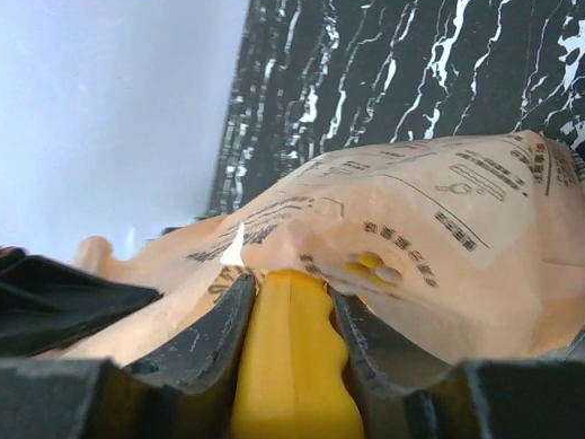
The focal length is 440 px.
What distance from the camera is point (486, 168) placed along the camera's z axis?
7.62 inches

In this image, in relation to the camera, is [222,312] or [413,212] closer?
[222,312]

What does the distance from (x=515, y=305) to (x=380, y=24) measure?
31.5 cm

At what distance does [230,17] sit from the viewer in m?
0.676

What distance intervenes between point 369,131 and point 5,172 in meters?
0.564

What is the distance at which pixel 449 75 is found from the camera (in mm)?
338

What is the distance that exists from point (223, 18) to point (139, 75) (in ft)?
0.504

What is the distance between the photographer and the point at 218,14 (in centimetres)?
66.6

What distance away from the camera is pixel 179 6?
0.640 meters

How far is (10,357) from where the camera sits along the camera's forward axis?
185mm

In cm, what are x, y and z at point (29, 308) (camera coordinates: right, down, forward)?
(-12.4, 4.2, 20.8)

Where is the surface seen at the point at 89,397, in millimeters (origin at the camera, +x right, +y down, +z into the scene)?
(-16, 14, 35)

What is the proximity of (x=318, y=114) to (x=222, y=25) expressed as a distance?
0.955ft

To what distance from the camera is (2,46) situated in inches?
22.89

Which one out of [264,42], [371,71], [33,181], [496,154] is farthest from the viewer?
[33,181]

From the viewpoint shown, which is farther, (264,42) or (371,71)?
(264,42)

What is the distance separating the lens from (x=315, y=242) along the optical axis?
151 millimetres

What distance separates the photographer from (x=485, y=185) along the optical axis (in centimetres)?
18.6

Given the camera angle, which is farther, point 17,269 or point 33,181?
point 33,181

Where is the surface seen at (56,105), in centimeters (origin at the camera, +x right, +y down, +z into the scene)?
(-34.3, -16.6, 64.7)

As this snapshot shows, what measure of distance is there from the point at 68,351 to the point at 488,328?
6.92 inches

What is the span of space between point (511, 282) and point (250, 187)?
0.506 m

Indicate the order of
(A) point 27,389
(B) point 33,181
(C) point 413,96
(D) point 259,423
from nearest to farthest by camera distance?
(A) point 27,389 → (D) point 259,423 → (C) point 413,96 → (B) point 33,181
